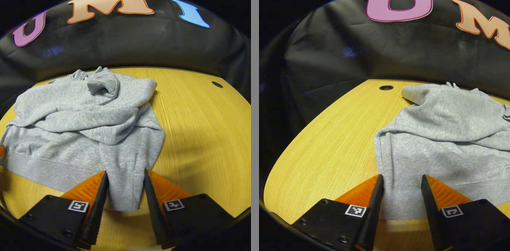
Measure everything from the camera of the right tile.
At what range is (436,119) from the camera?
185mm

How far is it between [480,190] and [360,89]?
48.7cm

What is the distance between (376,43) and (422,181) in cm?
53.5

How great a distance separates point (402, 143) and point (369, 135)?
0.227 ft

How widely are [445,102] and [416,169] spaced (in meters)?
0.136

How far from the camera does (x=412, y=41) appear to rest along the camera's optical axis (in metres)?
0.341

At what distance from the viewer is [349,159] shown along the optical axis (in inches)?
7.20

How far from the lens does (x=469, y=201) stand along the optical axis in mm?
59

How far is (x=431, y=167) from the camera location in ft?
0.484

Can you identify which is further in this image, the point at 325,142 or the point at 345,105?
the point at 345,105

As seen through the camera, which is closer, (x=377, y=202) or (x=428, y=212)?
(x=428, y=212)

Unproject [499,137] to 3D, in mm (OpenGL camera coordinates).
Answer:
(222, -24, -146)

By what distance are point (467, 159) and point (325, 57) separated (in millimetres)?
645

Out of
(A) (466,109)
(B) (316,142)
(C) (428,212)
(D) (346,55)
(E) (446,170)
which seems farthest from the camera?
(D) (346,55)

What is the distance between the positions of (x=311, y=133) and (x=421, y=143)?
24.7 centimetres

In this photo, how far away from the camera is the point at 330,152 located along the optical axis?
0.198m

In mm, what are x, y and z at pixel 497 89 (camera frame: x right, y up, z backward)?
(527, 213, -340)

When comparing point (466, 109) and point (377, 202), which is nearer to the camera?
point (377, 202)

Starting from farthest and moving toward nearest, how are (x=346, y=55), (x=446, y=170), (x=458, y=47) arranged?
(x=346, y=55) → (x=458, y=47) → (x=446, y=170)

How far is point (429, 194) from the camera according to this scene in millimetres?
89

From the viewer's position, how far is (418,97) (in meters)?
0.237

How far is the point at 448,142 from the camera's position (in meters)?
0.178

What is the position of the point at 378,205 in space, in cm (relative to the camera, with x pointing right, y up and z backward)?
(-0.9, -8.4, -8.6)
